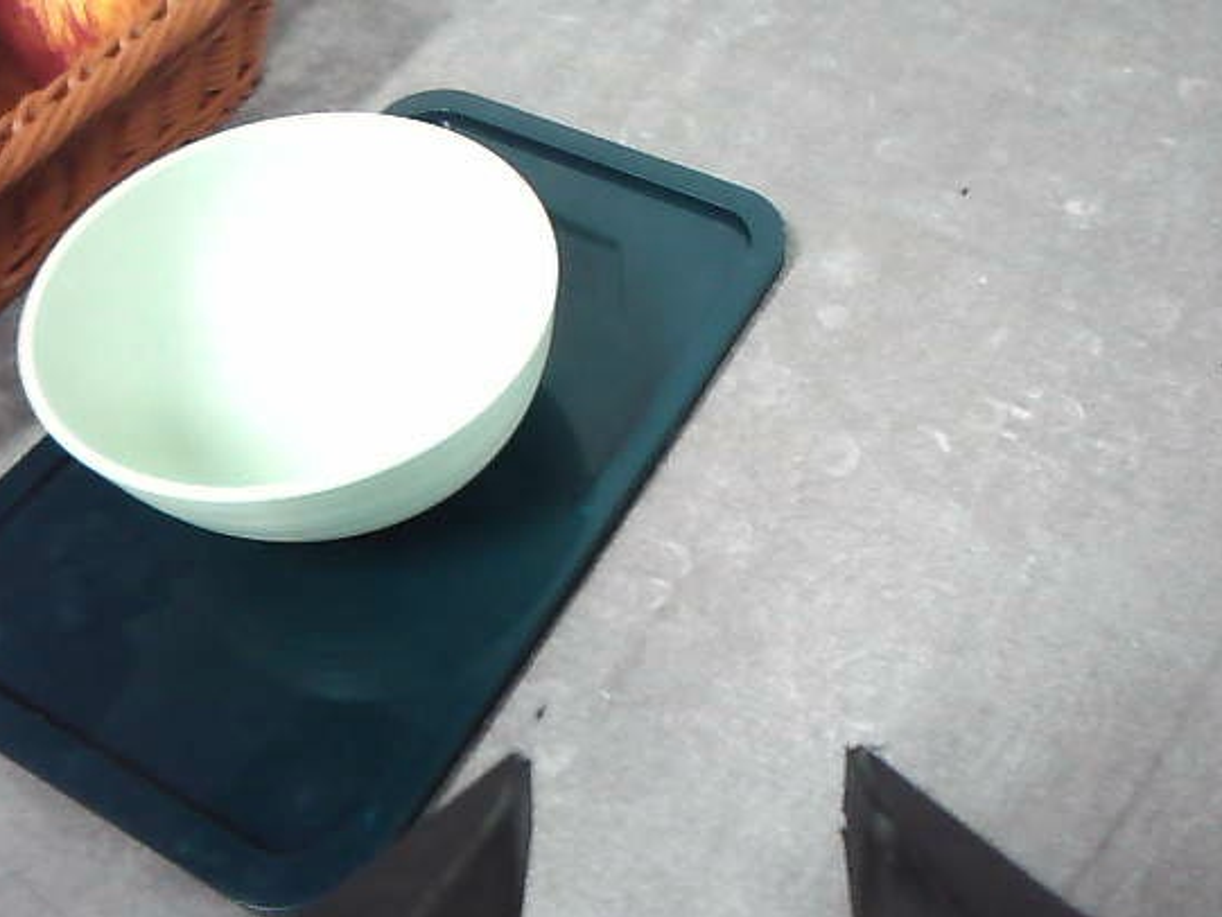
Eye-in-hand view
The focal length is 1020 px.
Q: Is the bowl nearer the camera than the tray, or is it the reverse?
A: The tray
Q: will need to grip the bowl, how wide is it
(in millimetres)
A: Around 126 mm
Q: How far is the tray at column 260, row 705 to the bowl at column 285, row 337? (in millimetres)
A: Around 113 mm
